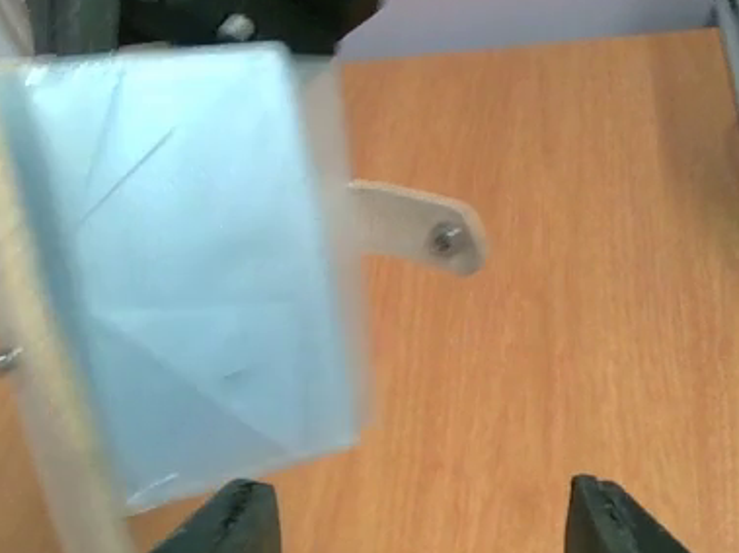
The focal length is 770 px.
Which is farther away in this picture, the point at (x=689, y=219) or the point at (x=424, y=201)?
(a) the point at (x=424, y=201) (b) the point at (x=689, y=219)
(b) the point at (x=689, y=219)
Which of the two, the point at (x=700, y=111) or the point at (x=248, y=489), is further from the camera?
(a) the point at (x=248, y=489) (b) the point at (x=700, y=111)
(b) the point at (x=700, y=111)
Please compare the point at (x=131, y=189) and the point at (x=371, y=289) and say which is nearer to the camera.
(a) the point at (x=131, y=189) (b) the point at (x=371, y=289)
(a) the point at (x=131, y=189)
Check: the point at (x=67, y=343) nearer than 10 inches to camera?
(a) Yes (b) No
(a) Yes
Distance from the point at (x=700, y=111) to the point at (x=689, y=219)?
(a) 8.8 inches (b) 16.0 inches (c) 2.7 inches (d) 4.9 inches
(d) 4.9 inches
